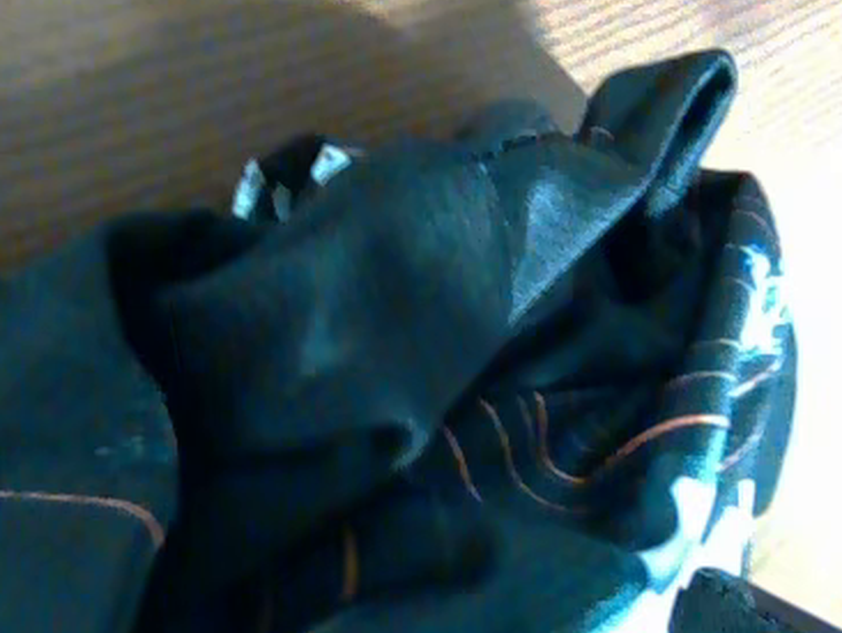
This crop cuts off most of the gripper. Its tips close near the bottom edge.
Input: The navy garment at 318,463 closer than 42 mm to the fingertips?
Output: yes
